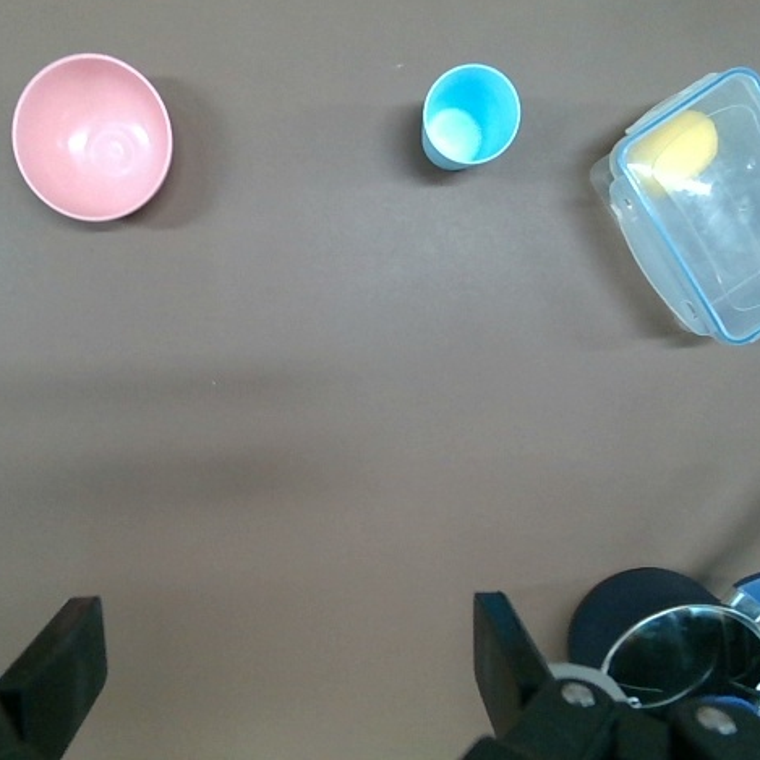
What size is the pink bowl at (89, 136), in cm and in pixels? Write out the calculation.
Real size: about 13.7 cm
Edges: (92, 54), (92, 221)
Size in the image = 221 - 54 = 167 px
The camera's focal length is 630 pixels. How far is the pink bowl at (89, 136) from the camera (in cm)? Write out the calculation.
Distance = focal length * real size / size in the image = 630 * 13.7 / 167 = 51.7 cm
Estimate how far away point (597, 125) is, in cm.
56.3
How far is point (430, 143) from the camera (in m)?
0.52
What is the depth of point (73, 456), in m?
0.61
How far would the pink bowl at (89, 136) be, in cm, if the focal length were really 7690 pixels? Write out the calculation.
Distance = focal length * real size / size in the image = 7690 * 13.7 / 167 = 630.9 cm
